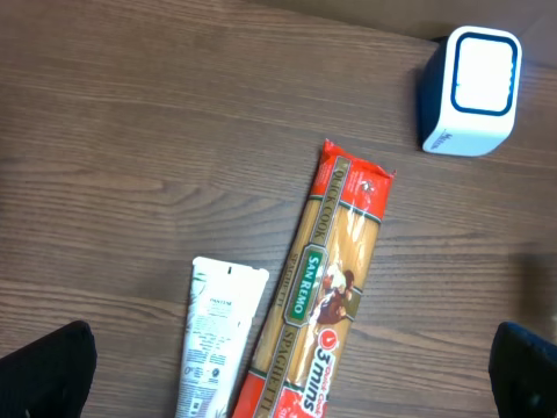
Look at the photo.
<question>Along the approach axis only, how far from the fingertips to the cream tube near column 228, row 286? Use cm. Just the number.</question>
<answer>22.8</answer>
<question>side-to-side offset of the cream tube near column 228, row 286 from fingertips
Use cm. Just the number. Positive means right.</question>
<answer>-5.8</answer>
